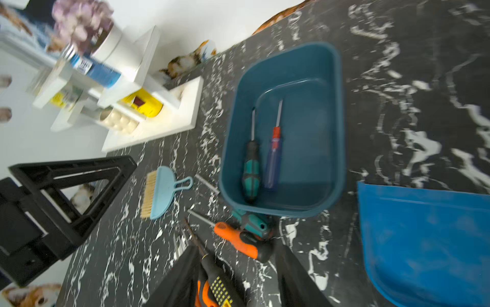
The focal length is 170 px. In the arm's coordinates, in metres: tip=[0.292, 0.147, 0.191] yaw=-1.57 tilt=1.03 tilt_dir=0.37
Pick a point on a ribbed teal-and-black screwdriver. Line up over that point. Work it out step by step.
Ribbed teal-and-black screwdriver: at (250, 178)
Spot straight below the gripper: (304, 251)
Gap right in the picture: about -0.060 m
Gap up in the picture: about 0.095 m
Picture right, in the arm's axes = (cos(yaw), sin(yaw)) = (cos(-1.57), sin(-1.57)) = (0.001, -1.000)
Picture up, in the arm's axes = (-sin(yaw), cos(yaw)) = (1.000, 0.001)
Move = gap right * picture right + gap up * picture up = -0.060 * (0.001, -1.000) + 0.095 * (1.000, 0.001) = (0.095, 0.060) m
Goal = tip + move = (0.292, 0.147) + (0.095, 0.060) = (0.387, 0.207) m
Distance to move = sqrt(0.095^2 + 0.060^2) = 0.112 m
Lined up before moving (within 0.02 m)? 0.112 >= 0.02, so no
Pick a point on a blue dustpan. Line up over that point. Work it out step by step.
Blue dustpan: at (426, 229)
Spot straight below the gripper: (304, 251)
Gap right in the picture: about 0.128 m
Gap up in the picture: about 0.021 m
Picture right, in the arm's axes = (cos(yaw), sin(yaw)) = (cos(-1.57), sin(-1.57)) = (0.001, -1.000)
Picture up, in the arm's axes = (-sin(yaw), cos(yaw)) = (1.000, 0.001)
Move = gap right * picture right + gap up * picture up = 0.128 * (0.001, -1.000) + 0.021 * (1.000, 0.001) = (0.021, -0.128) m
Goal = tip + move = (0.292, 0.147) + (0.021, -0.128) = (0.313, 0.019) m
Distance to move = sqrt(0.021^2 + (-0.128)^2) = 0.130 m
Lined up before moving (within 0.02 m)? 0.130 >= 0.02, so no
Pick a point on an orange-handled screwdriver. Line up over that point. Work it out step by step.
Orange-handled screwdriver: at (257, 248)
Spot straight below the gripper: (304, 251)
Gap right in the picture: about -0.055 m
Gap up in the picture: about 0.002 m
Picture right, in the arm's axes = (cos(yaw), sin(yaw)) = (cos(-1.57), sin(-1.57)) = (0.001, -1.000)
Picture up, in the arm's axes = (-sin(yaw), cos(yaw)) = (1.000, 0.001)
Move = gap right * picture right + gap up * picture up = -0.055 * (0.001, -1.000) + 0.002 * (1.000, 0.001) = (0.002, 0.055) m
Goal = tip + move = (0.292, 0.147) + (0.002, 0.055) = (0.294, 0.202) m
Distance to move = sqrt(0.002^2 + 0.055^2) = 0.055 m
Lined up before moving (within 0.02 m)? 0.055 >= 0.02, so no
